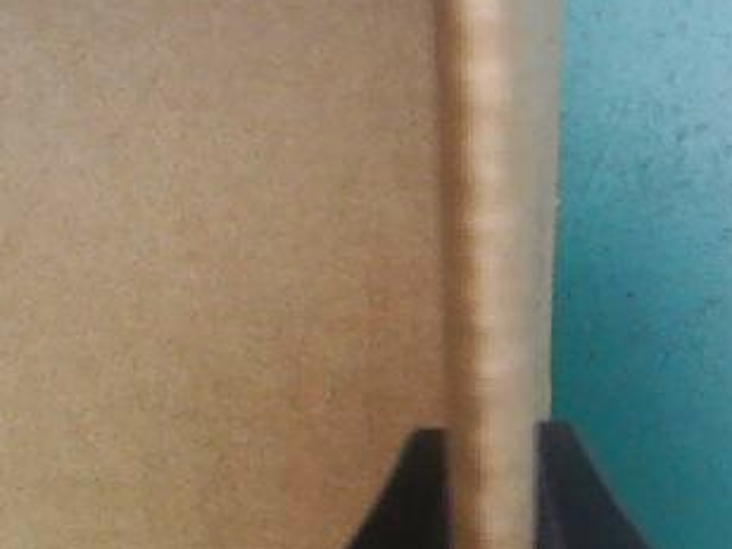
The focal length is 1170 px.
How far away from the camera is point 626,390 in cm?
32.4

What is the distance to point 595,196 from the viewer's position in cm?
33.1

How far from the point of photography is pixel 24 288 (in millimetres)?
193

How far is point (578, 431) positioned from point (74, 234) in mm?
180

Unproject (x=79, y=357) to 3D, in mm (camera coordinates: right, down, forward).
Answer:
(-45, 13, 194)

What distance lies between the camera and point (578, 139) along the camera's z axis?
334 mm

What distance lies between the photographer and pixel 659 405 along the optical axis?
0.320 meters

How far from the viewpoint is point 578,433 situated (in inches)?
12.88

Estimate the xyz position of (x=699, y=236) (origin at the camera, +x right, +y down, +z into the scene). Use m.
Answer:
(0.093, -0.010, 0.321)

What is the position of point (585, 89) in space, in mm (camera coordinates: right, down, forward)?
(64, -54, 335)

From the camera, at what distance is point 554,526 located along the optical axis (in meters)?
0.097

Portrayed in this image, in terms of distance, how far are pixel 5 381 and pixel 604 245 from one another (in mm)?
183

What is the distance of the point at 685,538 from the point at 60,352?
0.190 meters

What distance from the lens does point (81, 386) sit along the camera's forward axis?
0.195 metres

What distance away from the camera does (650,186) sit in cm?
32.6
